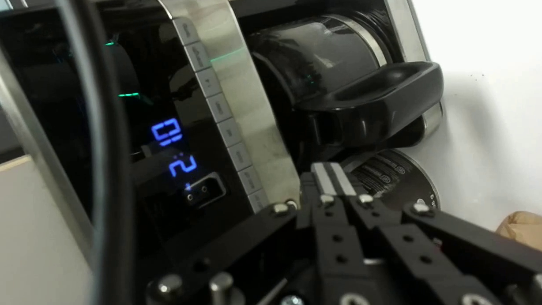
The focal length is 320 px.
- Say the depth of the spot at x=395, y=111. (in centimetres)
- ~23.1 cm
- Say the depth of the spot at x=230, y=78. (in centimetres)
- ~20.7 cm
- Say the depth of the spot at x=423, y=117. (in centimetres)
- ~34.2 cm
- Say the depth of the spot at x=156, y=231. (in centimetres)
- ~17.8 cm
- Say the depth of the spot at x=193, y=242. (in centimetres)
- ~19.1 cm
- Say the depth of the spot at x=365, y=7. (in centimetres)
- ~33.5 cm
